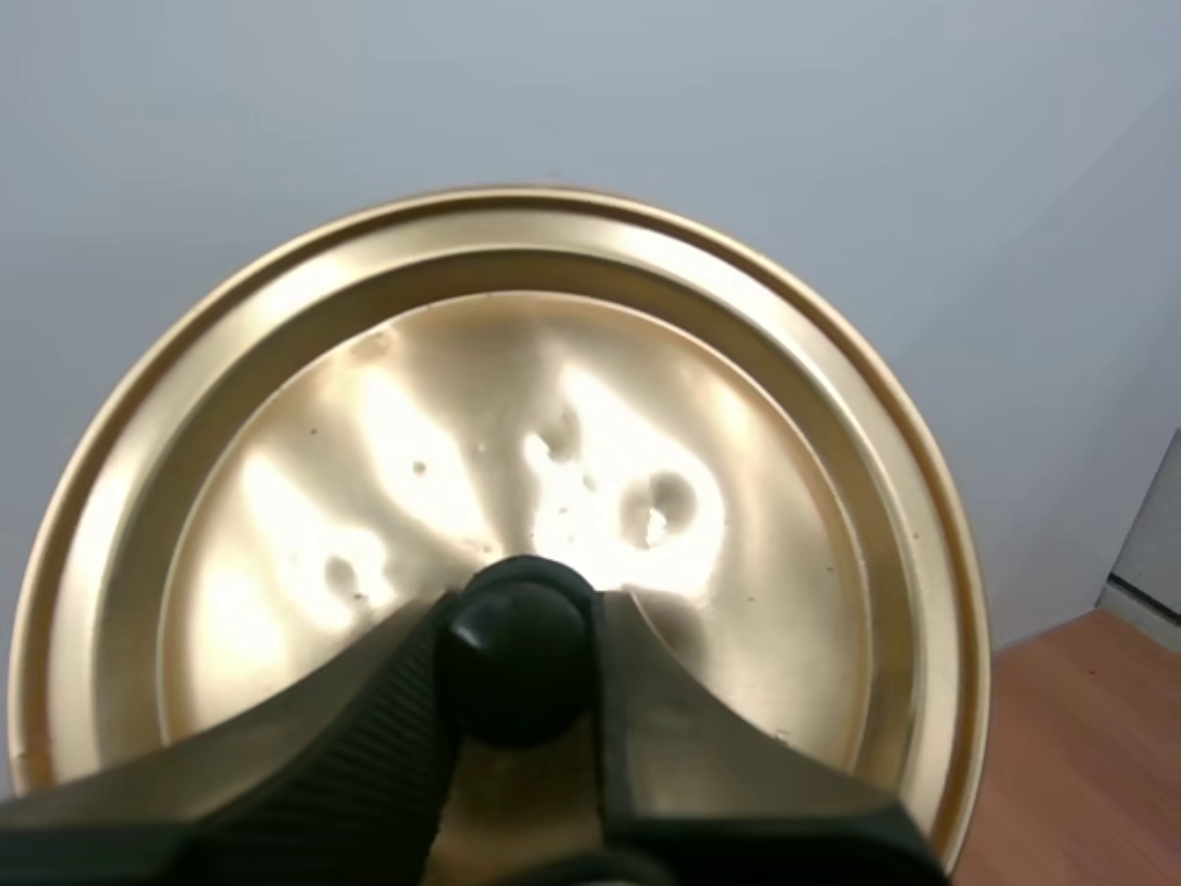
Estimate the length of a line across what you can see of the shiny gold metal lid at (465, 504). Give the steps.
True size ≈ 16.7 cm
Opposite edges: (67, 473), (970, 544)
Size in pixels = √((970 - 67)² + (544 - 473)²) = 906 px
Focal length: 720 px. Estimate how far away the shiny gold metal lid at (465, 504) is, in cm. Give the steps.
Depth = focal length × true size / size in pixels = 720 × 16.7 / 906 = 13.3 cm
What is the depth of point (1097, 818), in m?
0.55
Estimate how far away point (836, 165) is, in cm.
34.9
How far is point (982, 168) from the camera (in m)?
0.39
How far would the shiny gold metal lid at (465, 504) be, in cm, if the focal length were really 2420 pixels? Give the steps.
Depth = focal length × true size / size in pixels = 2420 × 16.7 / 906 = 44.6 cm
